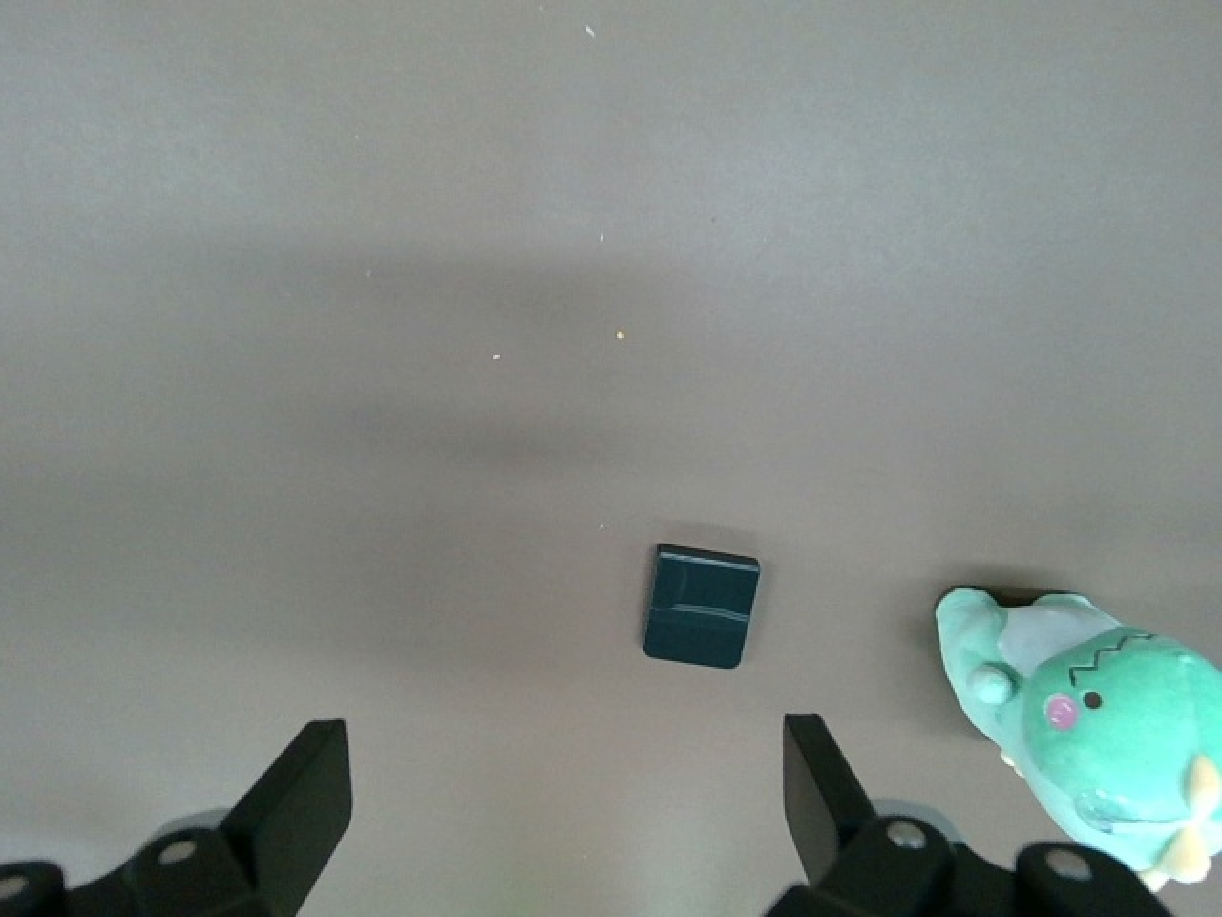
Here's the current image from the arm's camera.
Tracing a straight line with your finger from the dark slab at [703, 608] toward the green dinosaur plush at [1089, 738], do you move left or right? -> right
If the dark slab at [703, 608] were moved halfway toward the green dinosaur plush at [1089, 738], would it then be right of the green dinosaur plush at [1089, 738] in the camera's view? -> no
